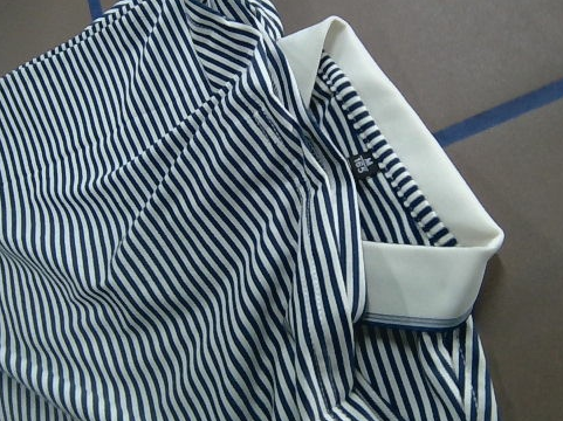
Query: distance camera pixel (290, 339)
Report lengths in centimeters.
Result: 28.0 centimeters
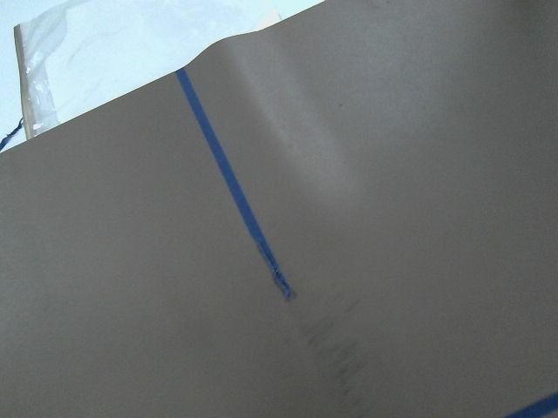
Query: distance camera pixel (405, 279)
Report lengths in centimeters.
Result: 31.9 centimeters
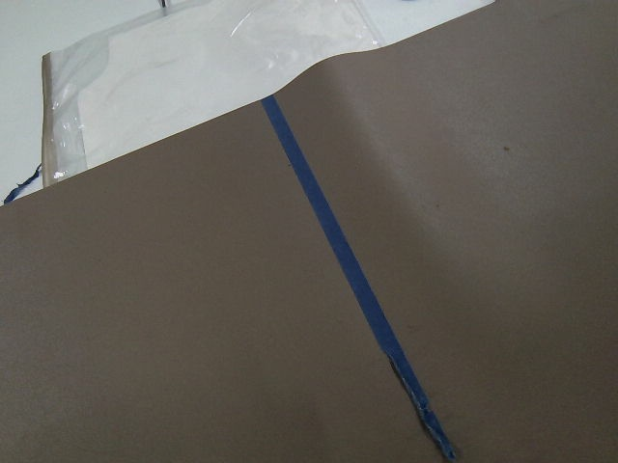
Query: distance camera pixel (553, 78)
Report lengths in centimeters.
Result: 30.0 centimeters
